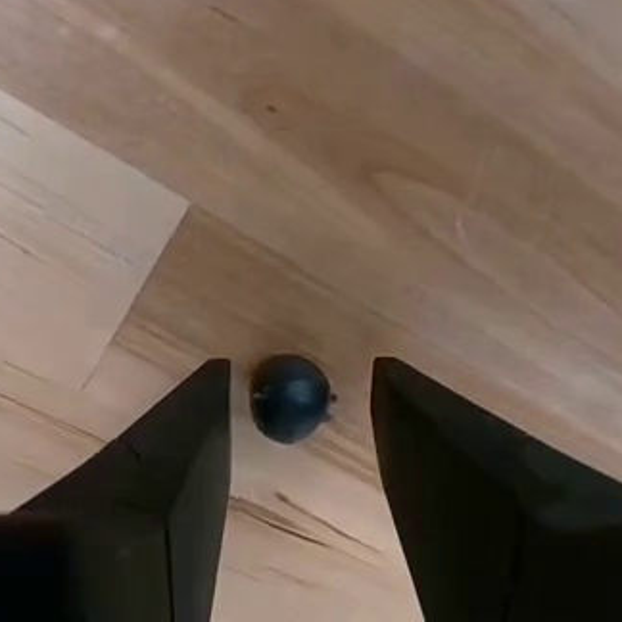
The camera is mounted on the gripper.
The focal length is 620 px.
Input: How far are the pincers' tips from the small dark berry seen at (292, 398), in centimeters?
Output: Looks like 0.5 cm.
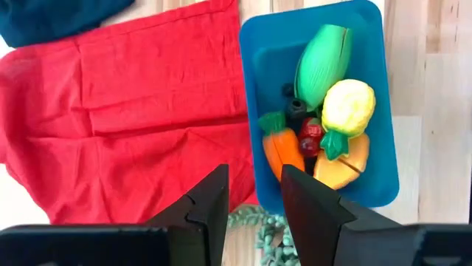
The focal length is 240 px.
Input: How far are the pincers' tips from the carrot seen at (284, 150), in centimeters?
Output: Looks like 14.4 cm.
